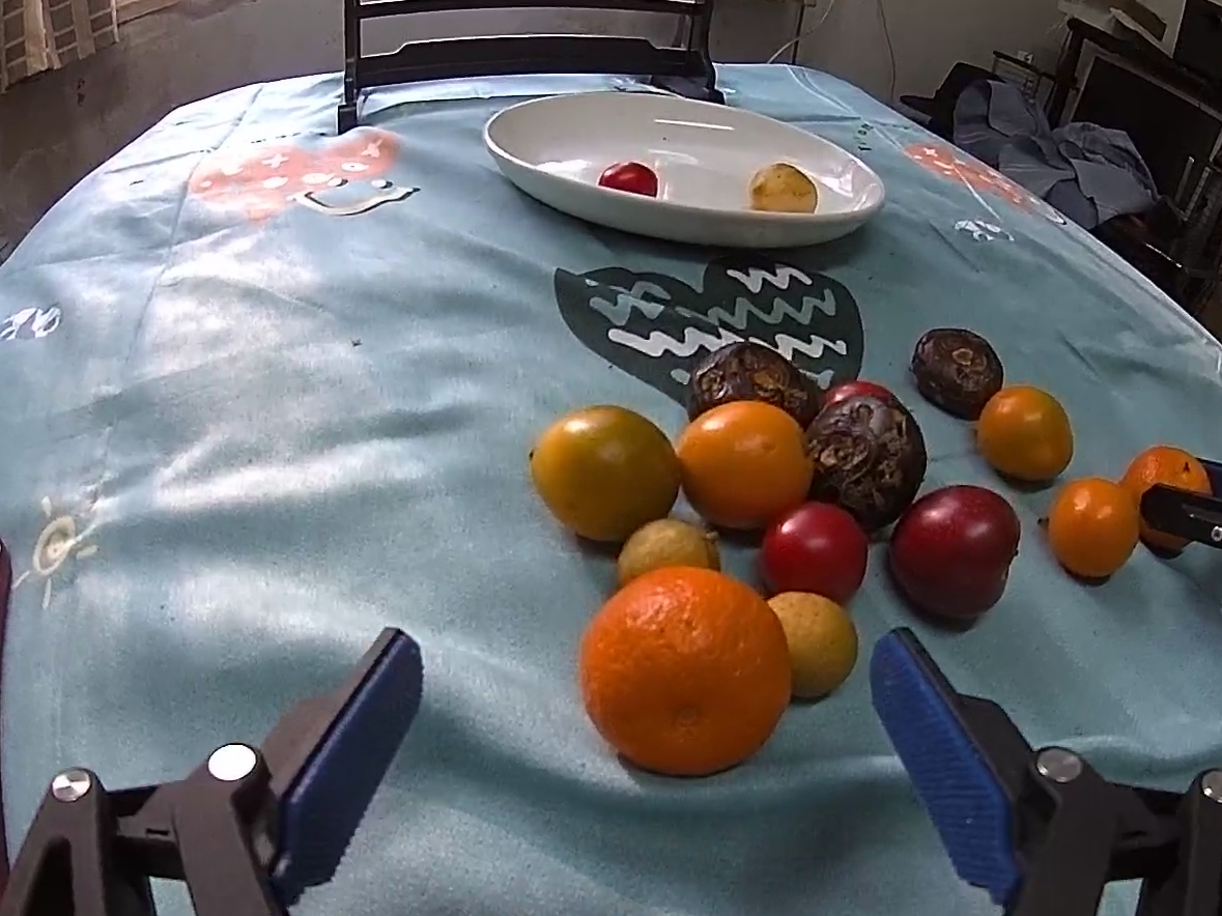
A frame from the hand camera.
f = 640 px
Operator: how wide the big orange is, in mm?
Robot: Approximately 45 millimetres.
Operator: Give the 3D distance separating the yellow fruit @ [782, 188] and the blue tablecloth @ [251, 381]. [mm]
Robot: Approximately 282 millimetres.
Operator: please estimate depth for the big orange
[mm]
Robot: Approximately 118 millimetres.
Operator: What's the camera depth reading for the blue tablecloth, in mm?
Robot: Approximately 213 millimetres.
